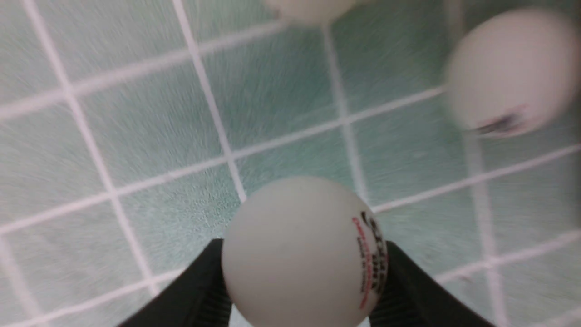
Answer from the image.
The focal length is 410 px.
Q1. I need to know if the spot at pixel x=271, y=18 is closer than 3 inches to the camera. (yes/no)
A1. No

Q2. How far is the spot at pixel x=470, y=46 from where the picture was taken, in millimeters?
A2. 140

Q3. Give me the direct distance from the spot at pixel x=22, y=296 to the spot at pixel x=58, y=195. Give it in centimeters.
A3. 4.8

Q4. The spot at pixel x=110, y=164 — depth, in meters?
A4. 0.162

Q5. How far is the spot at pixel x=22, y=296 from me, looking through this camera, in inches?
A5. 6.8

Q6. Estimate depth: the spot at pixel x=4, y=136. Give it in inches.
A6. 6.2

